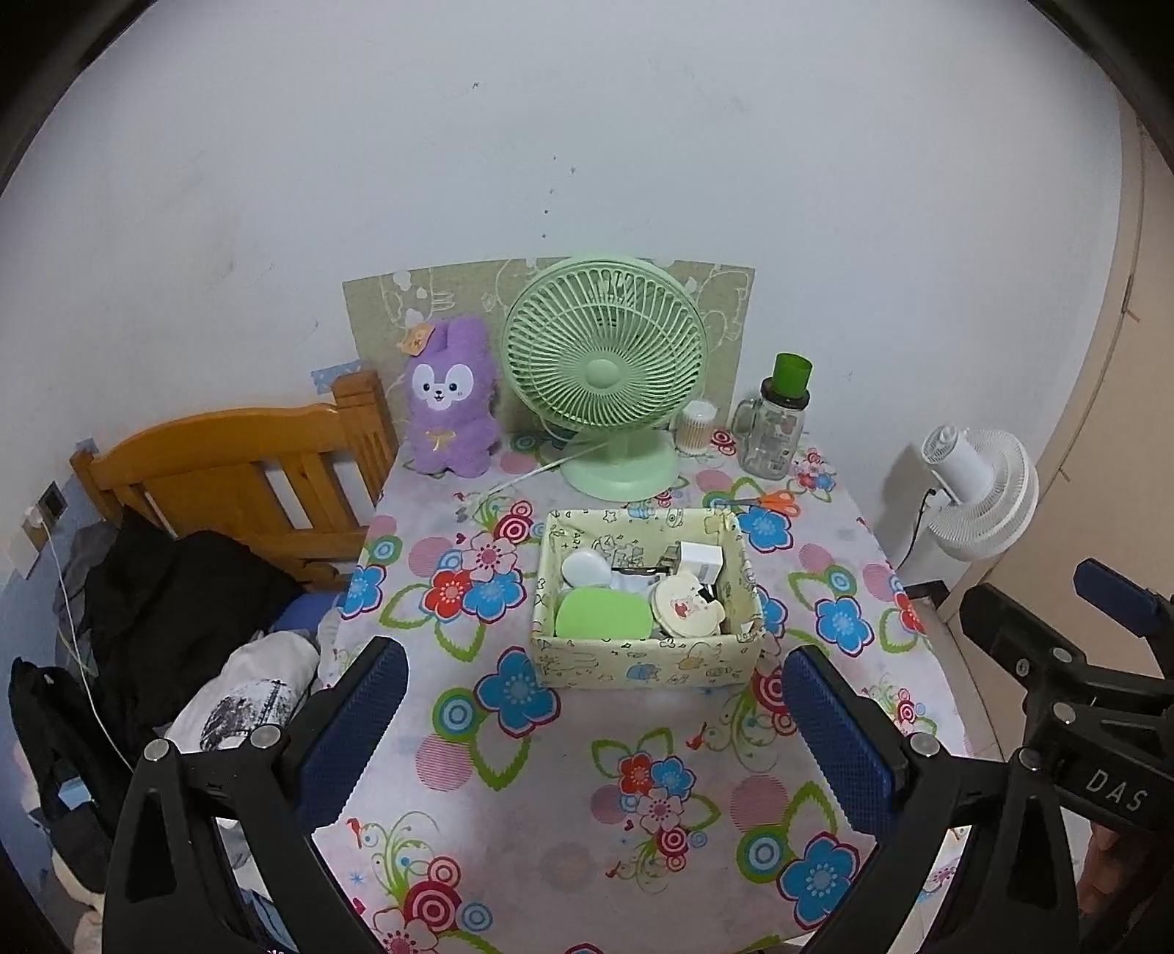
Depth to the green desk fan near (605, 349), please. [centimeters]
Somewhere near 41.7 cm.
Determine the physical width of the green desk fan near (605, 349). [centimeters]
About 21.3 cm.
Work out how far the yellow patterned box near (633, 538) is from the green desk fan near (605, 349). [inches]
Roughly 7.7 in.
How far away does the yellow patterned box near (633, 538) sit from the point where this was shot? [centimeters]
47.4 cm from the camera.
